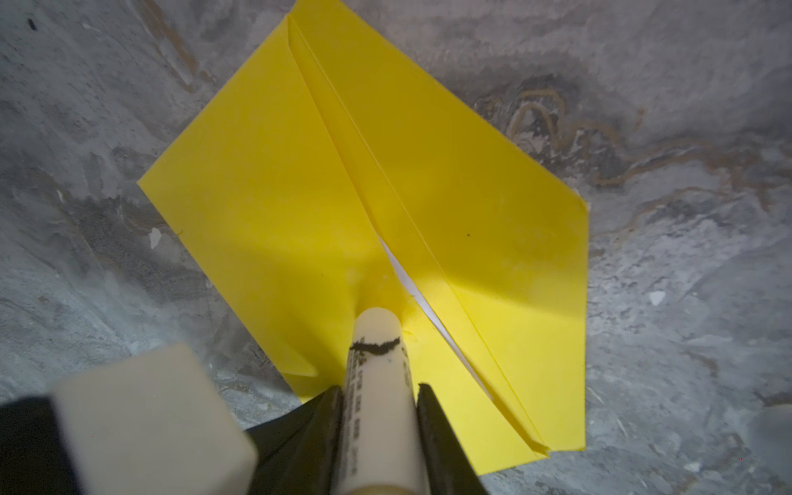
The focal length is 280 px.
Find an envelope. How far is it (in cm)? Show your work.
Pixel: (334, 166)
Edge pixels: (205, 107), (584, 414)
Apparent size = sqrt((584 - 205)^2 + (414 - 107)^2) = 488 px
Actual size ≈ 22.0 cm
Depth = focal length * actual size / apparent size = 280 * 22.0 / 488 = 12.6 cm
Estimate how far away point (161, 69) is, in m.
0.12
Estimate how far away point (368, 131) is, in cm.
11.2
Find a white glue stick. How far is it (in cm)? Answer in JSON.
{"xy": [380, 456], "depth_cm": 6.3}
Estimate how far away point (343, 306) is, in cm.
13.8
